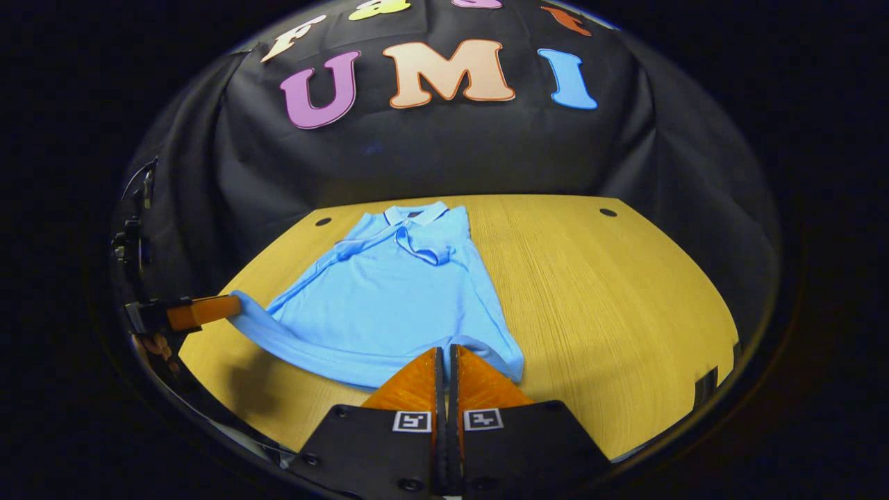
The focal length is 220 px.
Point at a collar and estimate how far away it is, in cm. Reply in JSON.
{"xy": [430, 210], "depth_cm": 53.3}
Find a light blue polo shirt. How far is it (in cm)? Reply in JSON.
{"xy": [393, 297], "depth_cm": 31.3}
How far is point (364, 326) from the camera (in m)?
0.27
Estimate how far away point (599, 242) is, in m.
0.38
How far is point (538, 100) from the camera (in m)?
0.46
